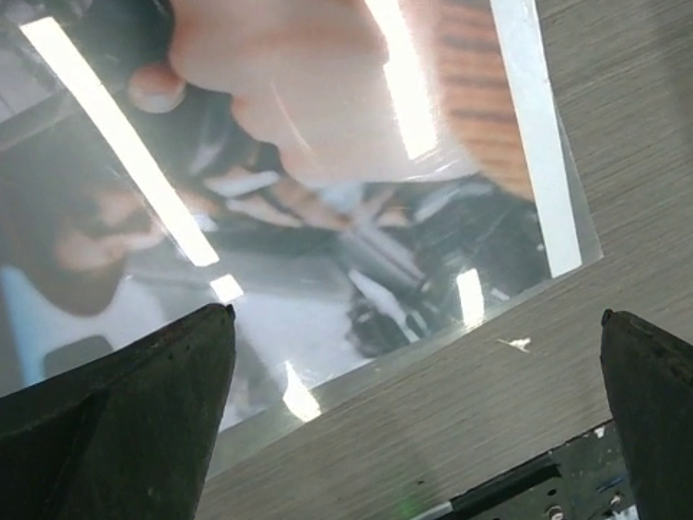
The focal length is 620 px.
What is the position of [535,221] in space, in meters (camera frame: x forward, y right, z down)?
(0.268, 0.084, -0.017)

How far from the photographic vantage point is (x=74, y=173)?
21.9 cm

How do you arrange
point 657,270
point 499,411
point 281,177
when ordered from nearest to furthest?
point 281,177, point 657,270, point 499,411

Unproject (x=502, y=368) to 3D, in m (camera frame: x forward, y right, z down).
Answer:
(0.325, 0.083, 0.057)

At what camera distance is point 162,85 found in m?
0.209

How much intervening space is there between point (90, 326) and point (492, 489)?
0.258 metres

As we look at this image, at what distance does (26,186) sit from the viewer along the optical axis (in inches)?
8.61

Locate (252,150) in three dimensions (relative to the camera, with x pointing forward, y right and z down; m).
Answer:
(0.226, -0.032, -0.039)

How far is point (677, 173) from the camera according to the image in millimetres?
278

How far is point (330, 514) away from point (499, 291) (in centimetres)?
16.8

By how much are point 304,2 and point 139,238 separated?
103 mm

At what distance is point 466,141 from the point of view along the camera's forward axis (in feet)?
0.791

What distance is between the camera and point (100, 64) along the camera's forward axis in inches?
7.94

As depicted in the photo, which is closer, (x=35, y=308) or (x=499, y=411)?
(x=35, y=308)

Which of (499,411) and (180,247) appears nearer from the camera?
(180,247)

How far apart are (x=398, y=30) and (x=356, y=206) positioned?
6.9 centimetres

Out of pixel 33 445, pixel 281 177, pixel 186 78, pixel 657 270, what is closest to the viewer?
pixel 33 445

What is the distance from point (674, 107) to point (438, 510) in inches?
10.61

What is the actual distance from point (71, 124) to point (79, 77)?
0.016 meters

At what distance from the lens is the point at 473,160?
24.6 cm

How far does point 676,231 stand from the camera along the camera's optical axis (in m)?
0.299

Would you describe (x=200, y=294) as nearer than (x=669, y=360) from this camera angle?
No

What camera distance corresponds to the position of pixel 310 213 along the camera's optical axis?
0.804 feet
